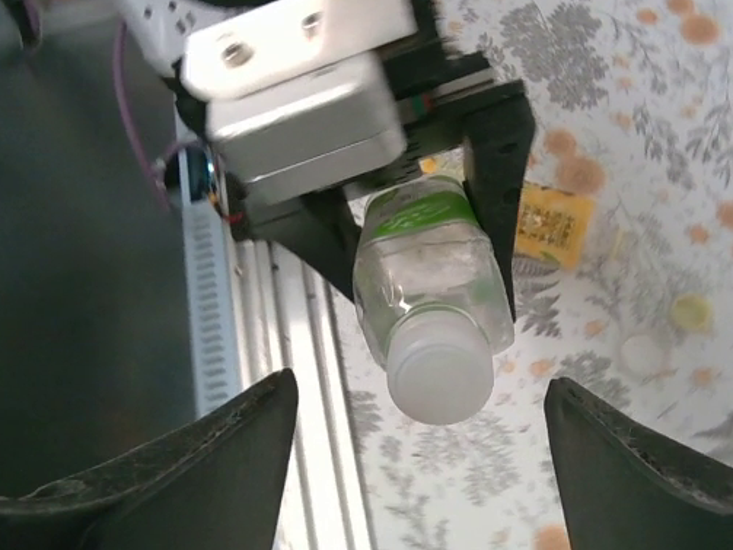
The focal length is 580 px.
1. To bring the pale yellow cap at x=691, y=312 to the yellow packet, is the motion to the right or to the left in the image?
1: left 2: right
1
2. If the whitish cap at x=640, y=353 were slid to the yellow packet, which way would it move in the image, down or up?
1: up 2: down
1
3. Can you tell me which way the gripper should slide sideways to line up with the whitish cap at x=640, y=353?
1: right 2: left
1
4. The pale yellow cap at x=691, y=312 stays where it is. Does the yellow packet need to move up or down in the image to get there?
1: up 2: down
2
